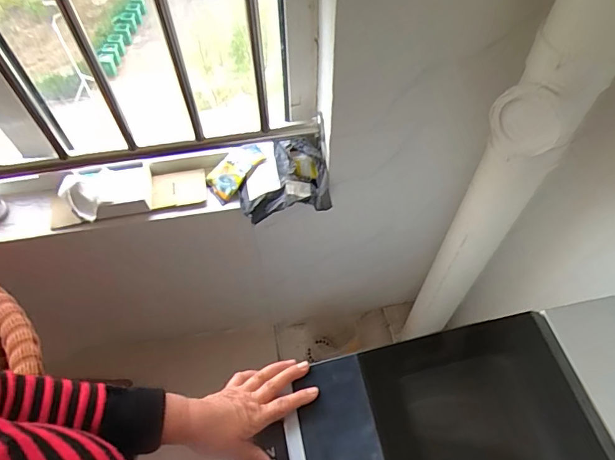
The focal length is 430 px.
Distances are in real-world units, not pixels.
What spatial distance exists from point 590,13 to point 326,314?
4.058ft

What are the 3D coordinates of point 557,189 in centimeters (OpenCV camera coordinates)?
(52.3, -8.5, 89.1)

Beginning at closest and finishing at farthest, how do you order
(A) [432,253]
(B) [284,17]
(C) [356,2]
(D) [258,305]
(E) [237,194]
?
(C) [356,2]
(B) [284,17]
(E) [237,194]
(A) [432,253]
(D) [258,305]

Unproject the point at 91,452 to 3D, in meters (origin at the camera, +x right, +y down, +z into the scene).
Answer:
(-0.143, 0.148, 0.283)

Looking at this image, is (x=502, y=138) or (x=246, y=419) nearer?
(x=246, y=419)

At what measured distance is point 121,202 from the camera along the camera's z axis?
35.91 inches

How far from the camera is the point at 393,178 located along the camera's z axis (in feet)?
3.26

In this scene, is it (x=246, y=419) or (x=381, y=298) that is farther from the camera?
(x=381, y=298)

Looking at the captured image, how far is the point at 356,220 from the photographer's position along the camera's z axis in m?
1.11

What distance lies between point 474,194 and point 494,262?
31.3 cm

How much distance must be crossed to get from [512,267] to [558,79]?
1.824 ft

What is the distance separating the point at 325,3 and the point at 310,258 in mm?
731

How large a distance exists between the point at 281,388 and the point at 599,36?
59.0cm

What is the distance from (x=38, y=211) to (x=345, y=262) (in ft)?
2.65

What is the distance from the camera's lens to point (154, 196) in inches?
38.77

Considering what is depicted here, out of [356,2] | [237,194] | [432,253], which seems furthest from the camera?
[432,253]

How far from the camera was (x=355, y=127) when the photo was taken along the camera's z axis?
824 millimetres

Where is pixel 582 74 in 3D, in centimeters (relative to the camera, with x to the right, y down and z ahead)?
(35.9, -20.2, 55.5)

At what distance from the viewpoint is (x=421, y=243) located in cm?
122.4

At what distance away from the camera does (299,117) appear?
37.08 inches

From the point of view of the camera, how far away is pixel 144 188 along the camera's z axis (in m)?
0.95

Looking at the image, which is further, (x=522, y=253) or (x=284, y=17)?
(x=522, y=253)

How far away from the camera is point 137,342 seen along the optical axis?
1.53 metres
